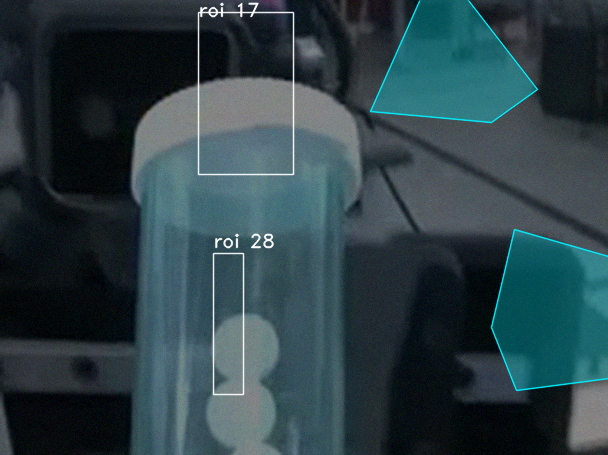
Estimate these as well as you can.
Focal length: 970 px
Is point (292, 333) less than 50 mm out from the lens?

No

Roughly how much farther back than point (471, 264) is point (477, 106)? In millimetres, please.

5328

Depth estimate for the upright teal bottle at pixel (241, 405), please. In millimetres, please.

93

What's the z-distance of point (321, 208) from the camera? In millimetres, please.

103

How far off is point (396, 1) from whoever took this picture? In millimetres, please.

5516

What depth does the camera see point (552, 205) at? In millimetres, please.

4086

